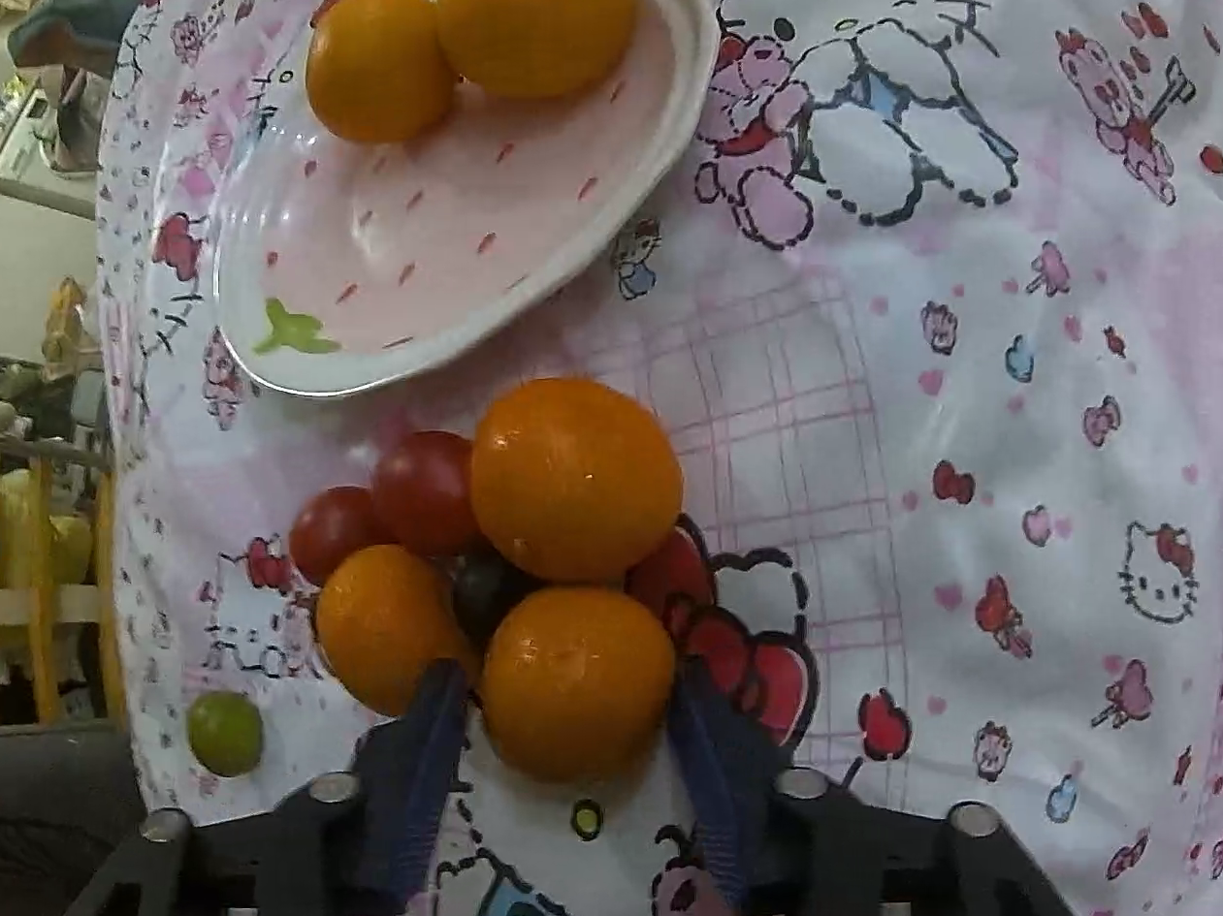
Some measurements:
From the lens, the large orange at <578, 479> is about 11cm away.
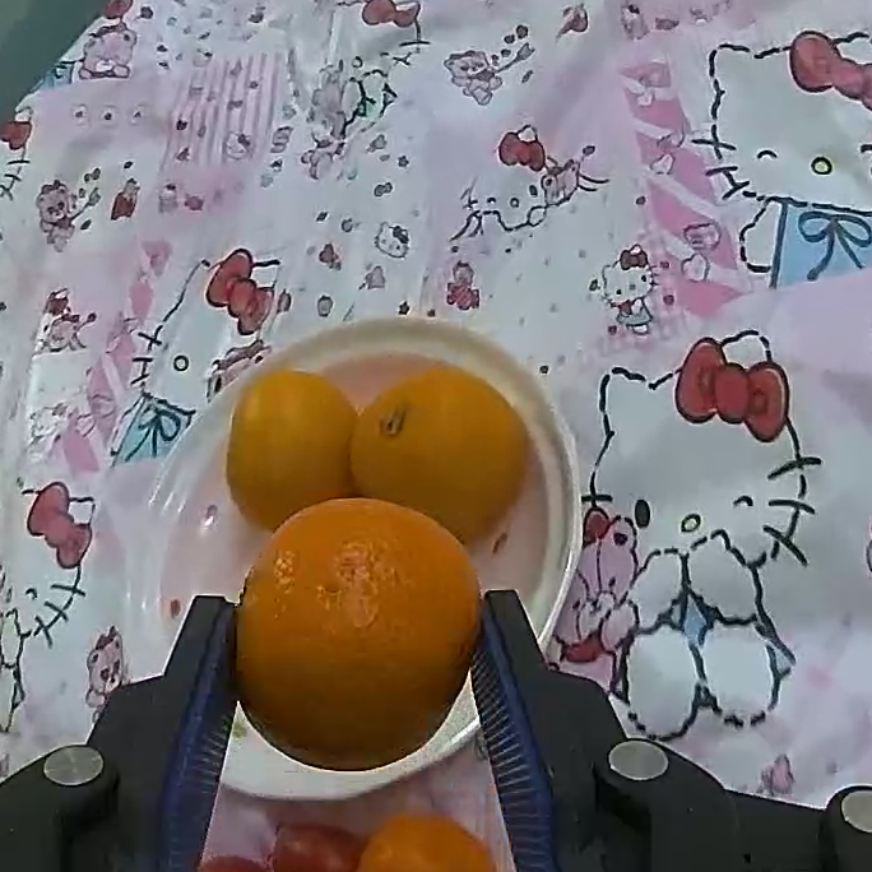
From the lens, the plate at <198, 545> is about 35cm away.
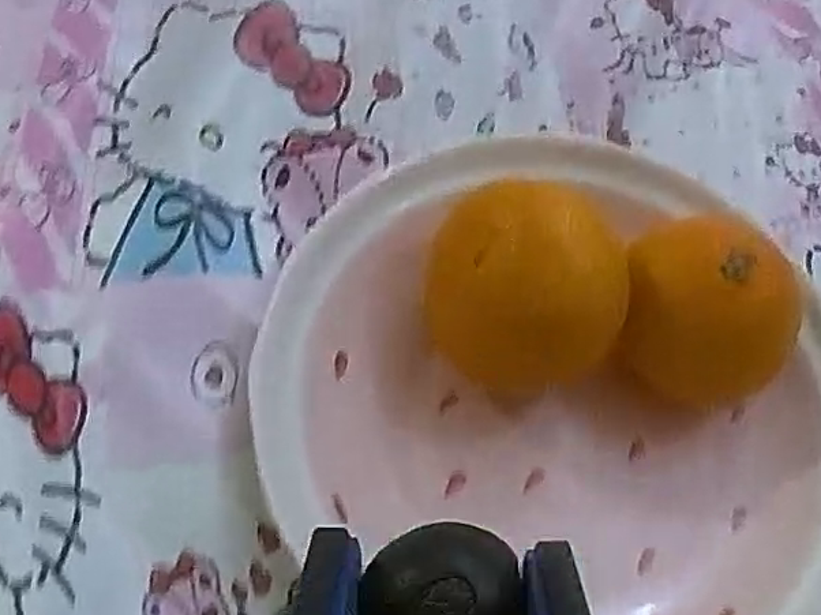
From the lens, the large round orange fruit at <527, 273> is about 23cm away.
